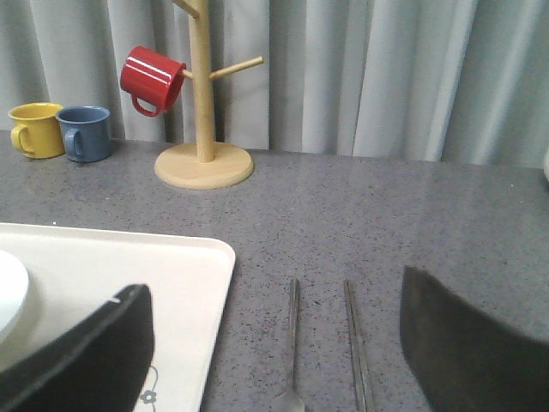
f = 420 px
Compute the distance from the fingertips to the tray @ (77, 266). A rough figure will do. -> 38 centimeters
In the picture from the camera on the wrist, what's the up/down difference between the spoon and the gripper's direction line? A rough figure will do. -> 19 centimeters down
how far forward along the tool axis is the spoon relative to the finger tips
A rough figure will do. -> 15 centimeters
